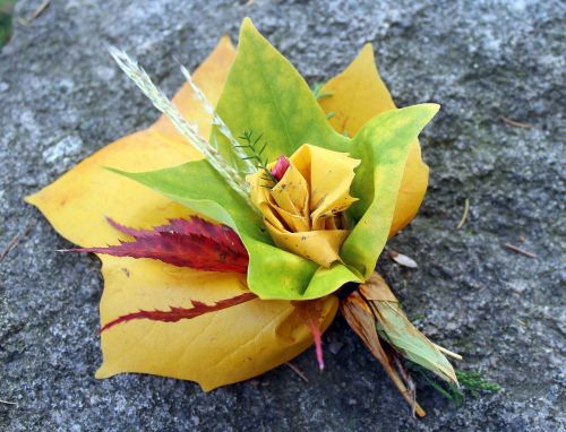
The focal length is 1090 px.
> Looking at this photo, what's the depth of the bouquet?
A) 34 cm
B) 50 cm
B
> Looking at this photo, what's the depth of the green leaf at pixel [284, 132]?
A) 28 cm
B) 52 cm
B
> Looking at this photo, what's the depth of the red leaf at pixel [182, 244]?
A) 108 cm
B) 49 cm
B
